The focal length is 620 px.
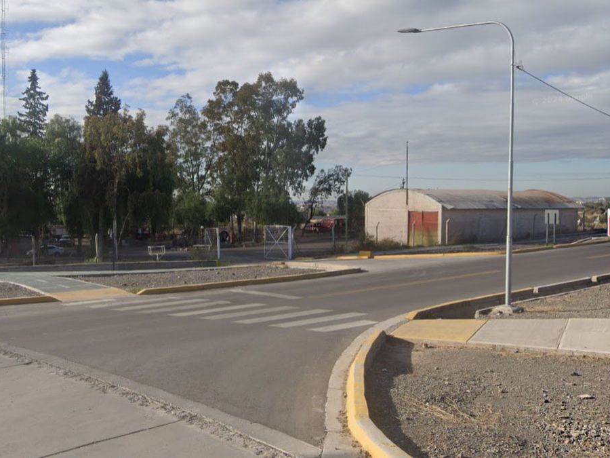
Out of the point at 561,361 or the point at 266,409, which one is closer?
the point at 266,409

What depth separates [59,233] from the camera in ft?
245

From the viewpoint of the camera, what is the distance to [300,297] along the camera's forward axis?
1678 cm

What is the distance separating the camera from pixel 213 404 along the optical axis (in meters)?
6.81

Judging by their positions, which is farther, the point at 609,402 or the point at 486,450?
the point at 609,402

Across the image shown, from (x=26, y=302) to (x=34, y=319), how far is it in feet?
10.5

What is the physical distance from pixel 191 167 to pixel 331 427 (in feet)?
188

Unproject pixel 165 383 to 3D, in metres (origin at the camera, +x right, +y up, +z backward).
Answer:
(-1.72, -1.91, -7.71)

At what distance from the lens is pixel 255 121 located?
190ft

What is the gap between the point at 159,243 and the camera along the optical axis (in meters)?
59.0

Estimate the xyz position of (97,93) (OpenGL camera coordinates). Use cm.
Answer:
(-2470, 1613, -7520)

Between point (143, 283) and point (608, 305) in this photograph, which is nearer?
point (608, 305)

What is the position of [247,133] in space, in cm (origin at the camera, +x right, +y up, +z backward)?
(-535, 898, -5827)

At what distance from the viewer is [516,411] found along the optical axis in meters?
6.00

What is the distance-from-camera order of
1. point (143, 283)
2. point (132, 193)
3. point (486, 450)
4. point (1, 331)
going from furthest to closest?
point (132, 193) → point (143, 283) → point (1, 331) → point (486, 450)

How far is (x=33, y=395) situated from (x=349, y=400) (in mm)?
3592

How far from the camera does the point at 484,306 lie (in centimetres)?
1505

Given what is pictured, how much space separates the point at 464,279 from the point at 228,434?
1618 centimetres

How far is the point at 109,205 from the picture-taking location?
3839 centimetres

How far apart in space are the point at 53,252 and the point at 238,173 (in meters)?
18.2

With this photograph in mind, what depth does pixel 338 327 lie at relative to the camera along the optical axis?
1209 centimetres

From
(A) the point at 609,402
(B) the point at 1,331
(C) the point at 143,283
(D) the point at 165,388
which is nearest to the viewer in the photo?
(A) the point at 609,402

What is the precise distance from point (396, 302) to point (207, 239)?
98.9 feet
